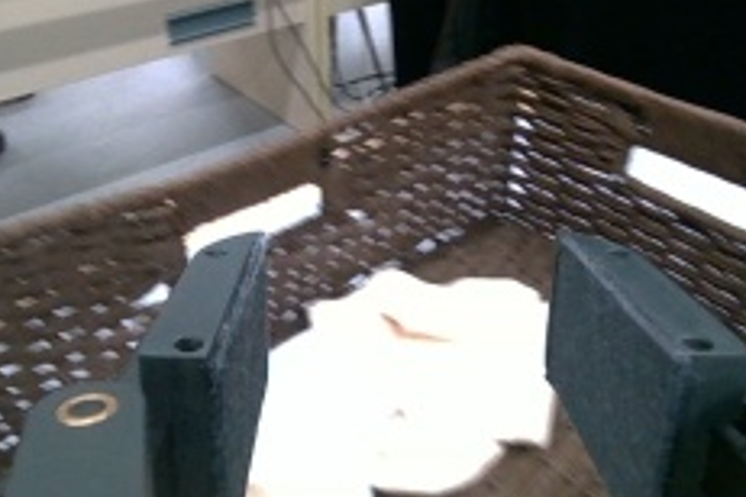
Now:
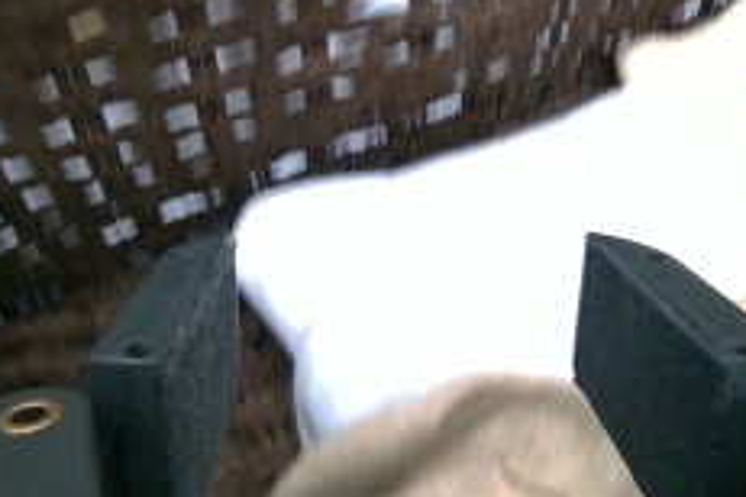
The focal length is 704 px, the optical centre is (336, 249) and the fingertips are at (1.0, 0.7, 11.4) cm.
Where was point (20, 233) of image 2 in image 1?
out of view
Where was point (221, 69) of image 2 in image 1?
[67, 339]
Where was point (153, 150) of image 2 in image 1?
[29, 389]
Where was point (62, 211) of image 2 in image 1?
out of view
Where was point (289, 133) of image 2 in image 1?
[106, 374]
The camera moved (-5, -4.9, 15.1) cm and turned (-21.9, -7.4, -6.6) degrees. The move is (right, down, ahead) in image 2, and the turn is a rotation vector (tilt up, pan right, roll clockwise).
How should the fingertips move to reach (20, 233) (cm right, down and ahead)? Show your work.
Match in image 1: out of view, so can't triangulate
Depth ≈ 17.2 cm
Right of the camera = (x - centre x) * depth / focal length = (20 - 336) * 17.2 / 704 = -7.7 cm
Down from the camera = (y - centre y) * depth / focal length = (233 - 249) * 17.2 / 704 = -0.4 cm
Offset = (right, down, depth) - fingertips = (-7.7, -0.4, 17.2) - (1.0, 0.7, 11.4) = (-8.7, -1.1, 5.8) cm
Would closing now pinch that exact spot? no
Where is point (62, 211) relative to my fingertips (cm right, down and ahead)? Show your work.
Match in image 1: out of view, so can't triangulate
Depth ≈ 17.2 cm
Right of the camera = (x - centre x) * depth / focal length = (62 - 336) * 17.2 / 704 = -6.7 cm
Down from the camera = (y - centre y) * depth / focal length = (211 - 249) * 17.2 / 704 = -0.9 cm
Offset = (right, down, depth) - fingertips = (-6.7, -0.9, 17.2) - (1.0, 0.7, 11.4) = (-7.7, -1.6, 5.8) cm
Would closing now pinch that exact spot? no
